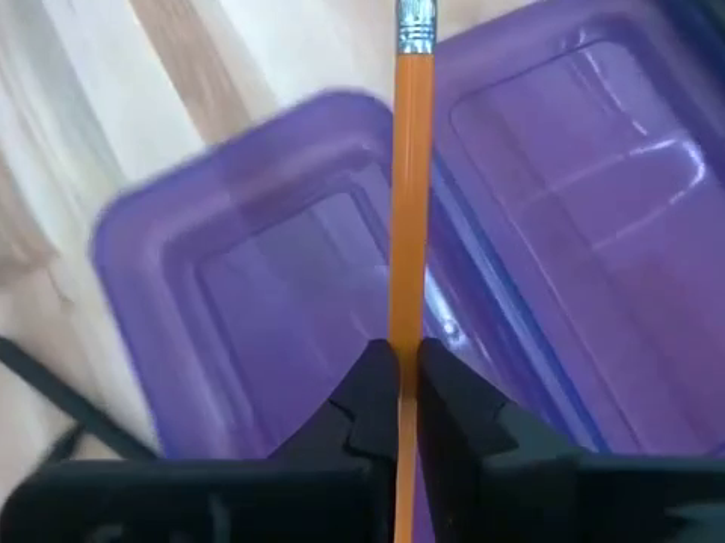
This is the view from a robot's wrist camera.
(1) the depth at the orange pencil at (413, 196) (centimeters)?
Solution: 9.3 cm.
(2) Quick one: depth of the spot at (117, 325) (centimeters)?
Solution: 22.6 cm.
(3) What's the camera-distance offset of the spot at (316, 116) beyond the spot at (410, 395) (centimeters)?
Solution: 15.4 cm.
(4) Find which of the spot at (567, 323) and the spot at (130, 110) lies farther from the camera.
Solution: The spot at (130, 110).
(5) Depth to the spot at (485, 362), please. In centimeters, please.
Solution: 21.1 cm.
